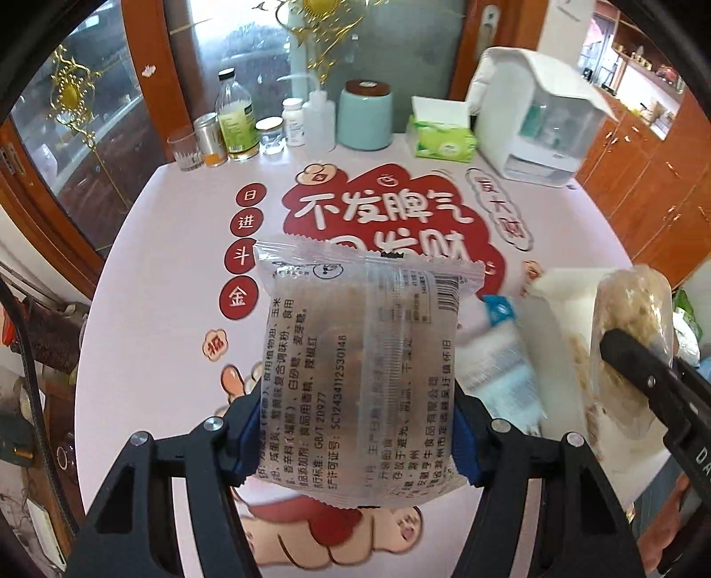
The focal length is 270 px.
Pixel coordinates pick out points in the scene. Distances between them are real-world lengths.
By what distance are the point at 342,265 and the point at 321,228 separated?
11.92 inches

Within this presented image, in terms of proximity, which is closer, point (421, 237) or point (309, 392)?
point (309, 392)

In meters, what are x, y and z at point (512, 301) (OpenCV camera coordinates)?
(0.216, 0.000, 0.329)

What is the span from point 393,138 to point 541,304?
1.542 feet

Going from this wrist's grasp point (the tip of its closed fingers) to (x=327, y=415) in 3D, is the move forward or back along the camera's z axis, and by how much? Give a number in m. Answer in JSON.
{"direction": "back", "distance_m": 0.049}

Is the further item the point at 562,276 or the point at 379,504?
the point at 562,276

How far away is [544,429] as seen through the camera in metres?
0.24

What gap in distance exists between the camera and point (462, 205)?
0.43 metres

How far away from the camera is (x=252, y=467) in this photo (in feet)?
0.23

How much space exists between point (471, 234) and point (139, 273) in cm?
54.1

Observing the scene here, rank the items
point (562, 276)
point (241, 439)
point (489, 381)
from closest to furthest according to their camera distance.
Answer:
1. point (241, 439)
2. point (489, 381)
3. point (562, 276)

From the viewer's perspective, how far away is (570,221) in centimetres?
44.4

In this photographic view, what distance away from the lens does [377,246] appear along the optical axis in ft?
1.23

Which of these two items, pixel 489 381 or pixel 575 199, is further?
pixel 575 199

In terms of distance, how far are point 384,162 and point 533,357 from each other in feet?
1.39

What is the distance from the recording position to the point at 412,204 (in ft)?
1.38

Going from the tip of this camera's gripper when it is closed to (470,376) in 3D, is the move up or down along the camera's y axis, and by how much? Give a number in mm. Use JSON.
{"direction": "down", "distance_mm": 34}

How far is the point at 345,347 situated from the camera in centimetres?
8.7

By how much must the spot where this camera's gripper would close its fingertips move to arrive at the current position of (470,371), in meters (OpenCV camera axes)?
(0.108, 0.029, 0.100)

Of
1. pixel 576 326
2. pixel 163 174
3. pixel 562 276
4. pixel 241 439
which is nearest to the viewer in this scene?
pixel 241 439

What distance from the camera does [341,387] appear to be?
0.08 meters

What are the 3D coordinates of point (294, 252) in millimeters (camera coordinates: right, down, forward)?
(-25, -21, 114)

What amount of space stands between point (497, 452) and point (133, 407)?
0.39m

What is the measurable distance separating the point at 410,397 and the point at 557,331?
246mm

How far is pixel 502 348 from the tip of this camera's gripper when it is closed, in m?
0.20

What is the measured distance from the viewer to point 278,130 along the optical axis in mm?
453

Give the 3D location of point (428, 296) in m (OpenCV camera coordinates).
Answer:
(0.026, -0.002, 0.095)
